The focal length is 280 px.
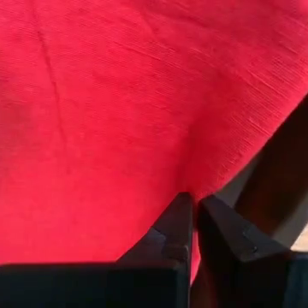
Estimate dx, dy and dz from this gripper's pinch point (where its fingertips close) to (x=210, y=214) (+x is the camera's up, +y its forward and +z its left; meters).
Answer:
(0.001, -0.028, -0.001)

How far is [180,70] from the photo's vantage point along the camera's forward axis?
0.334 ft

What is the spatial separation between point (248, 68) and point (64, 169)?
0.269 feet

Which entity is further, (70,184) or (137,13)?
(70,184)

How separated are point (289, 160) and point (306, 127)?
0.047ft

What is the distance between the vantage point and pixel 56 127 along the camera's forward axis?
110 mm

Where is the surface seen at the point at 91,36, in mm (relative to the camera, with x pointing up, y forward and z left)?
(41, 98, 22)

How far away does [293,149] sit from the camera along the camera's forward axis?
107 millimetres

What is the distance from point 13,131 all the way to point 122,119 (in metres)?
0.043

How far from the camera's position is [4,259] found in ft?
0.437

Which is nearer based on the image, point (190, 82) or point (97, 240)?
point (190, 82)

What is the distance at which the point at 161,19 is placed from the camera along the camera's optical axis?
0.095m

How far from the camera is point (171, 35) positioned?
0.318 ft

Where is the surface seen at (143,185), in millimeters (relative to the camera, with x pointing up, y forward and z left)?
(-13, 119, 4)

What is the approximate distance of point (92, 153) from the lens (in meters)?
0.114

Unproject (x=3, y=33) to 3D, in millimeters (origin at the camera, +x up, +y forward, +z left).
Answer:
(42, 98, 52)

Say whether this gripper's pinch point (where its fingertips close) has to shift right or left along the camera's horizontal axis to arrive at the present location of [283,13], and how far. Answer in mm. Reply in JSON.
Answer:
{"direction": "right", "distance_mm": 28}

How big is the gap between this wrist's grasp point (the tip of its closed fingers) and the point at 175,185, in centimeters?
1.1

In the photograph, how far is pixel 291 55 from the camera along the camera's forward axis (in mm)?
96

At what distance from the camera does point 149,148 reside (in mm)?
113

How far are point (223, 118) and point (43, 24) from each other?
72 mm

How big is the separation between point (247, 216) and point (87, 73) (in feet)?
0.291

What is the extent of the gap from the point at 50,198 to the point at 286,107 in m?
0.103

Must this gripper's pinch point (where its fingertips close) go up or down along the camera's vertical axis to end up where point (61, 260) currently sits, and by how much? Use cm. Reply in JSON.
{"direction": "down", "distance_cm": 3.2}
